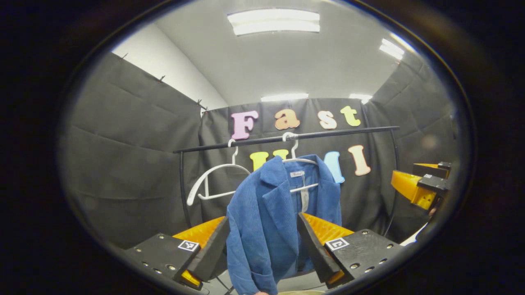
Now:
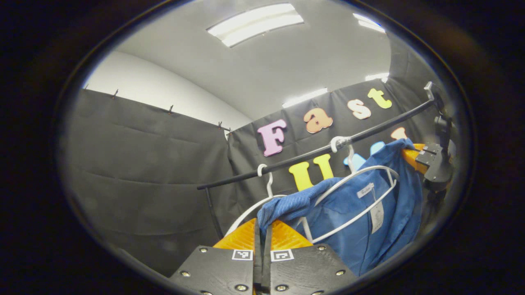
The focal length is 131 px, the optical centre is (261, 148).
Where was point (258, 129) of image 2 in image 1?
[232, 114]
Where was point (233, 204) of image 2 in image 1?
[193, 177]
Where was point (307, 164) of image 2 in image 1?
[266, 154]
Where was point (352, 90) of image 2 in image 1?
[328, 102]
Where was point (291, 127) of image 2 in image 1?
[262, 119]
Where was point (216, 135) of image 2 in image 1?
[193, 111]
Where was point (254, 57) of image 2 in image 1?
[255, 49]
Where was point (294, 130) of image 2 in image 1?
[264, 122]
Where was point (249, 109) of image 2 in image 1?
[229, 95]
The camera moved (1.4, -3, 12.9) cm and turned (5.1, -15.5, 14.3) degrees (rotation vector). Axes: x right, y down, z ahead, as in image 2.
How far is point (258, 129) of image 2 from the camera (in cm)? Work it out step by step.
Same point in image 1: (232, 114)
Lens distortion: too large to triangulate
Estimated depth ≈ 128.5 cm
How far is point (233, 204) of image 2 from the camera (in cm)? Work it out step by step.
Same point in image 1: (193, 177)
Lens distortion: too large to triangulate
Estimated depth ≈ 100.5 cm
